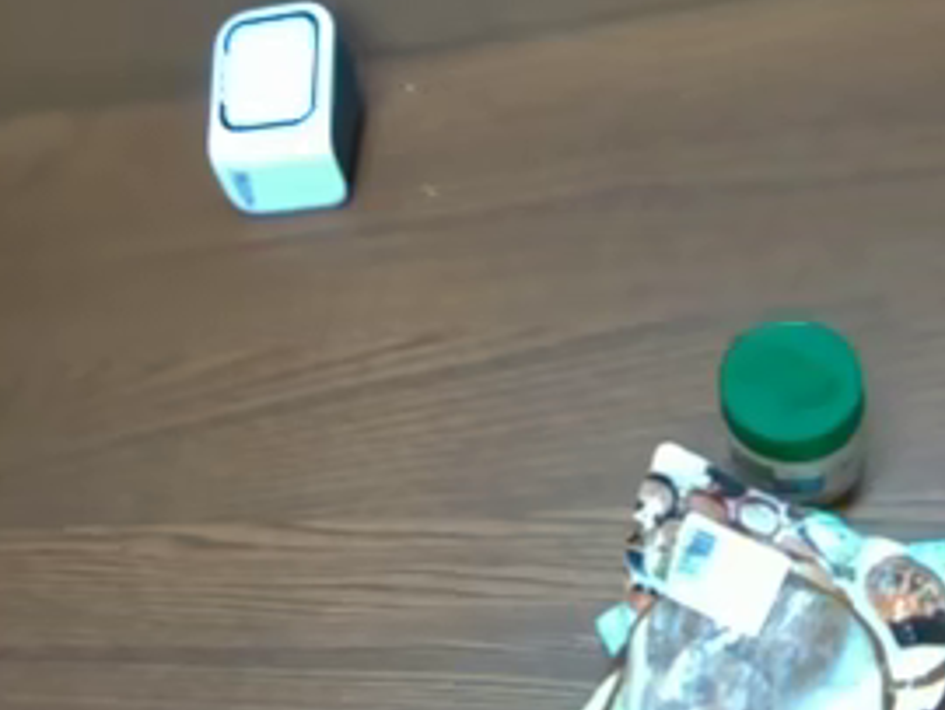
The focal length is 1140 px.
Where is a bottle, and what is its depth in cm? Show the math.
Pixel: (792, 379)
Edge pixels: (722, 412), (862, 412)
Apparent size = 862 − 722 = 140 px
Physical size ≈ 6.2 cm
Depth = focal length × physical size ÷ apparent size = 1140 × 6.2 ÷ 140 = 50.5 cm
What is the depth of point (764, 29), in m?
0.773
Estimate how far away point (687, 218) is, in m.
0.703
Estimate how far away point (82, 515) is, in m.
0.707
